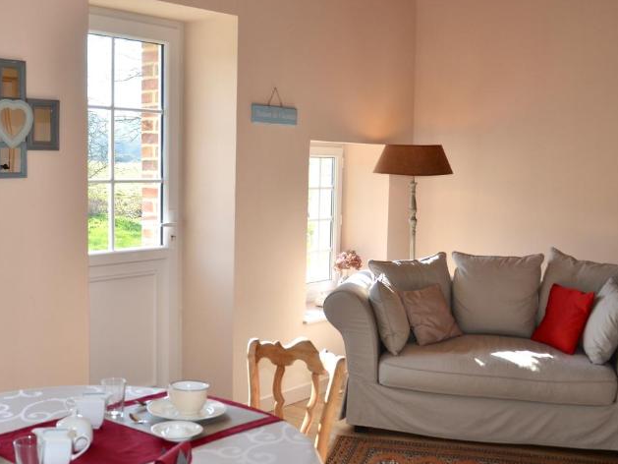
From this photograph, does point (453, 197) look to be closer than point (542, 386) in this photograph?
No

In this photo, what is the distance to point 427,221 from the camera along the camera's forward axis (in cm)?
632

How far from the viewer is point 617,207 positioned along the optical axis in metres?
5.53

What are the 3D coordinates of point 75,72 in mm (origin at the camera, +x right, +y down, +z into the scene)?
(-1062, -725, 3894)

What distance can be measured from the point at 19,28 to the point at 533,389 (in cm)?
303

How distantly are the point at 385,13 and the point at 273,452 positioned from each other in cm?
433

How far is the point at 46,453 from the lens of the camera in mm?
1976

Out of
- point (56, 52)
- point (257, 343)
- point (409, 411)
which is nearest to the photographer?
point (257, 343)

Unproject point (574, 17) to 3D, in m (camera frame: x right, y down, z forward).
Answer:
(1.68, -1.36, 5.63)

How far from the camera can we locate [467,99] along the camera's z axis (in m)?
6.09

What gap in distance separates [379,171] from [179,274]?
148 centimetres

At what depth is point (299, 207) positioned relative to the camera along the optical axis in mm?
5341

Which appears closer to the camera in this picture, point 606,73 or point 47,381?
point 47,381

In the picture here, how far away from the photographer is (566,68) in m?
5.68

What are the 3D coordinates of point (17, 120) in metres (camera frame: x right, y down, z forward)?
(-1.25, -0.48, 3.65)

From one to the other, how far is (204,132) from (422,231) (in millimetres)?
2110

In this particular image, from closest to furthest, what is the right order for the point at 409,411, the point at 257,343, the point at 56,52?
1. the point at 257,343
2. the point at 56,52
3. the point at 409,411

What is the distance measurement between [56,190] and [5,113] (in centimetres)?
43

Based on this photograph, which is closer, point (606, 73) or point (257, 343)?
point (257, 343)

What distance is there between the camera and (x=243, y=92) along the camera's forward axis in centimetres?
479

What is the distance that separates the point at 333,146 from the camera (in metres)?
6.07

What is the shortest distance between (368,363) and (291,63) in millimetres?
1823

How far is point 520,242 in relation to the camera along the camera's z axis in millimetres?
5925
